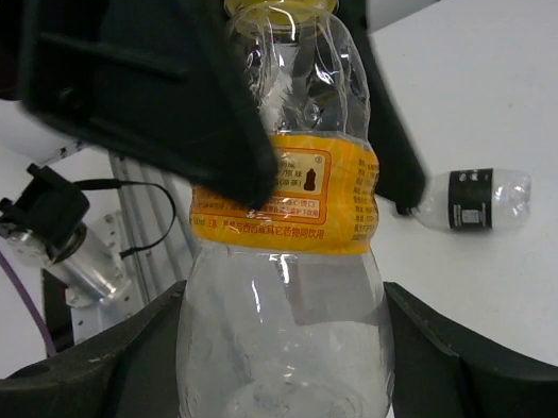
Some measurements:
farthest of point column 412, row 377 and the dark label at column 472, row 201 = The dark label at column 472, row 201.
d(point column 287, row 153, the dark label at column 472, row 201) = 0.369 metres.
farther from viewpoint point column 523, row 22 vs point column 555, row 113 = Point column 523, row 22.
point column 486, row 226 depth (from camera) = 0.418 metres.
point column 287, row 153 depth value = 0.100 metres.
